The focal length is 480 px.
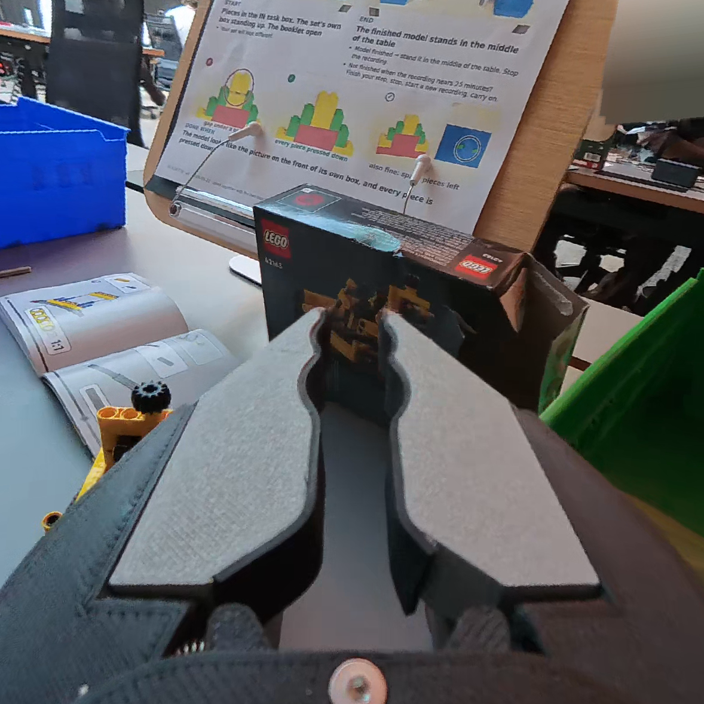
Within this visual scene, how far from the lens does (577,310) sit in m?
0.206

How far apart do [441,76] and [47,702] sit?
1.190 ft

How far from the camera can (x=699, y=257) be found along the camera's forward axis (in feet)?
5.377

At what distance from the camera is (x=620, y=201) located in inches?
60.41

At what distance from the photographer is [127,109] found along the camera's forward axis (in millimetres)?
1480

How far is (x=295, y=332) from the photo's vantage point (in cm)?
12.0

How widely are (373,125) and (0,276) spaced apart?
0.332 m

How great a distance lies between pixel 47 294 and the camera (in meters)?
0.368

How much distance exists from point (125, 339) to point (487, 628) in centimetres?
33.2

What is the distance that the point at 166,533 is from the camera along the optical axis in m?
0.070

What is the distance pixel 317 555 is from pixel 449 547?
0.023 metres

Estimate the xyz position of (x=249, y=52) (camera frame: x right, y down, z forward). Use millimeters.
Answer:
(-82, -240, 391)

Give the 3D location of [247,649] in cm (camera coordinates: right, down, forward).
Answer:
(-1.2, 3.5, 5.6)

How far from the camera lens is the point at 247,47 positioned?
1.283ft

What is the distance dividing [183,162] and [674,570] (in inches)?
17.13

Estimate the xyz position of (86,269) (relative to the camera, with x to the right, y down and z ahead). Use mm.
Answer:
(-243, -76, 444)

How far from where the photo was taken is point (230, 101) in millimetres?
397

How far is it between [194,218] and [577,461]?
0.359 metres
